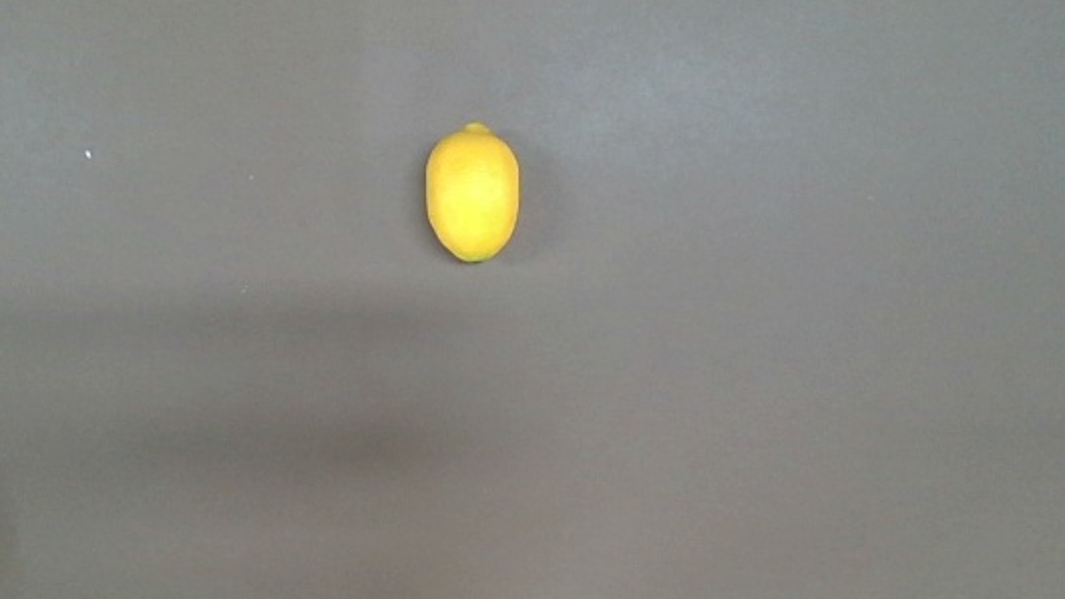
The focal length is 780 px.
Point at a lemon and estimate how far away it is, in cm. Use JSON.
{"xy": [471, 171], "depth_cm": 50.0}
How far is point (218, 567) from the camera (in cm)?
62.6
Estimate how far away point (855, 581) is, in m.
0.618
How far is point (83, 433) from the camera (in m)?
0.603
